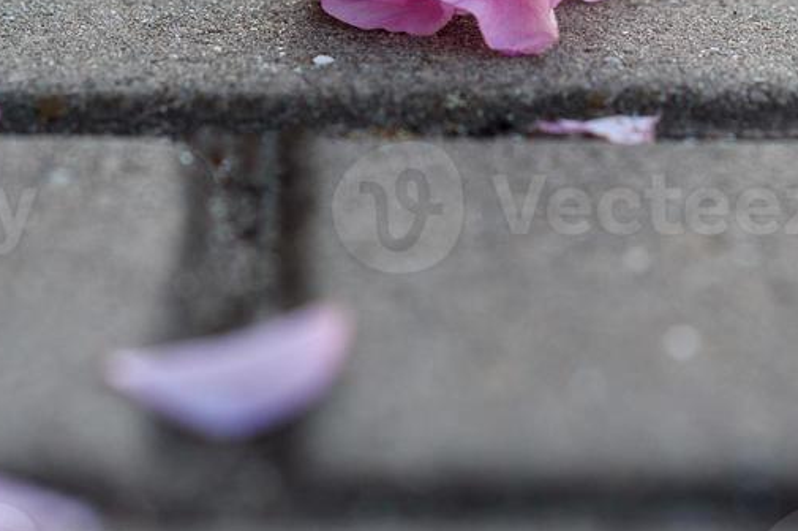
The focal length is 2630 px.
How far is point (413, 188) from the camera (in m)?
0.289
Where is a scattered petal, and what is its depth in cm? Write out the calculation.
Position in the image: (239, 373)
Edges: (124, 395), (351, 348)
Span in pixels = sqrt((351 - 124)^2 + (395 - 348)^2) = 232 px
Physical span ≈ 2.3 cm
Depth = focal length * physical span / span in pixels = 2630 * 2.3 / 232 = 26.1 cm
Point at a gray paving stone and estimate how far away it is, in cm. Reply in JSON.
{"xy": [267, 24], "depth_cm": 32.3}
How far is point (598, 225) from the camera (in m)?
0.282
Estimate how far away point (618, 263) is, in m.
0.276
